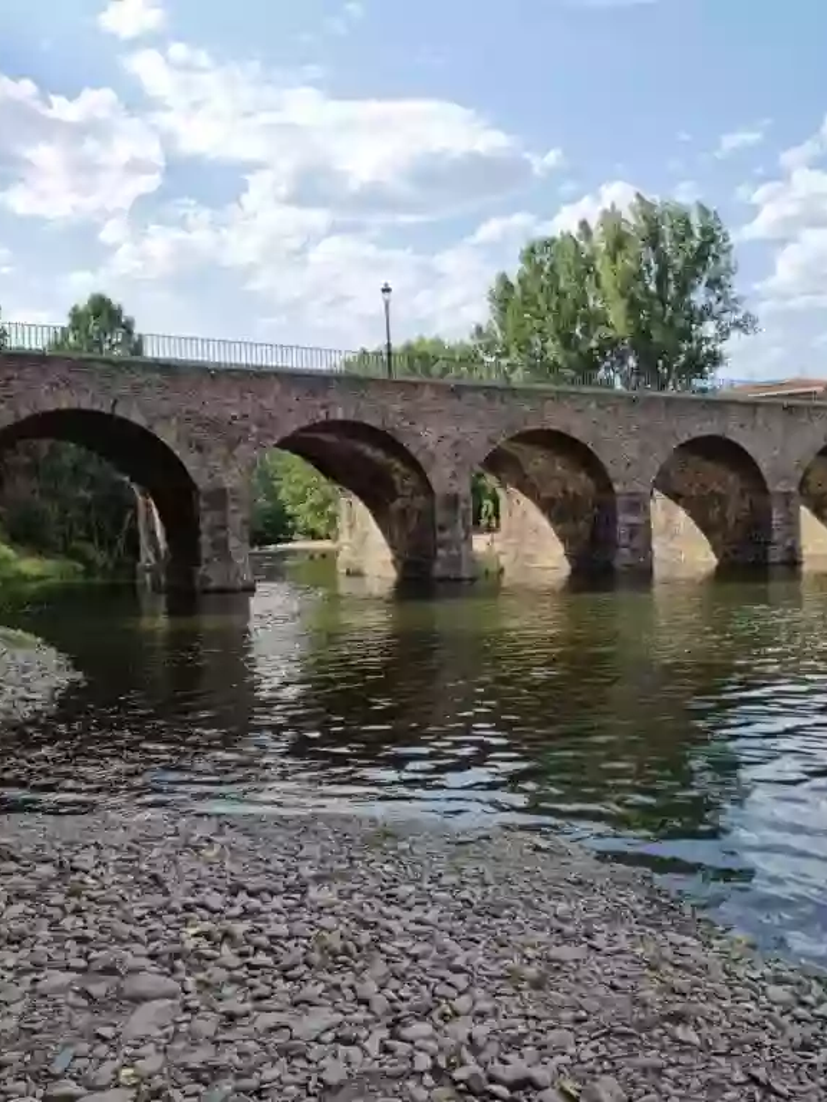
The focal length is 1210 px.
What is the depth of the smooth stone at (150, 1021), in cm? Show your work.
Opposite edges: (126, 1021), (177, 1014)
Real size ≈ 20.0 cm
Size in pixels = √((177 − 126)² + (1021 − 1014)²) = 51 px
Distance from the camera = focal length × real size ÷ size in pixels = 1210 × 20.0 ÷ 51 = 474.5 cm
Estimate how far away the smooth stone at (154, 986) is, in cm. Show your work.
Opposite edges: (120, 990), (180, 985)
Real size ≈ 24.3 cm
Size in pixels = √((180 − 120)² + (990 − 985)²) = 60 px
Distance from the camera = focal length × real size ÷ size in pixels = 1210 × 24.3 ÷ 60 = 490.1 cm
